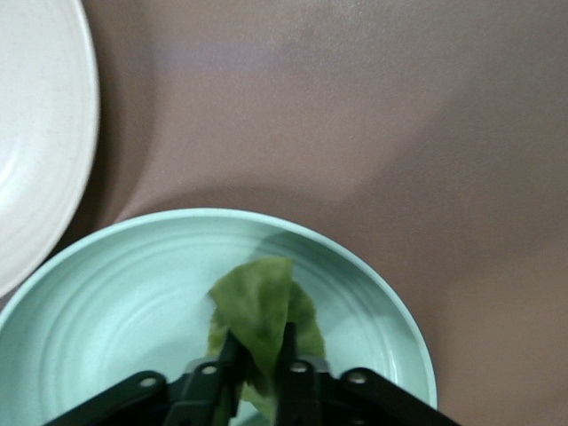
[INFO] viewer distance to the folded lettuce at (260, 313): 0.132 meters
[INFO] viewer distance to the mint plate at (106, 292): 0.155 meters
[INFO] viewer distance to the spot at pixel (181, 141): 0.144 meters
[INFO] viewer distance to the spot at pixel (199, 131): 0.143 meters
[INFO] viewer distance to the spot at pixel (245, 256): 0.156 meters
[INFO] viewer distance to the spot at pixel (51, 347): 0.156 meters
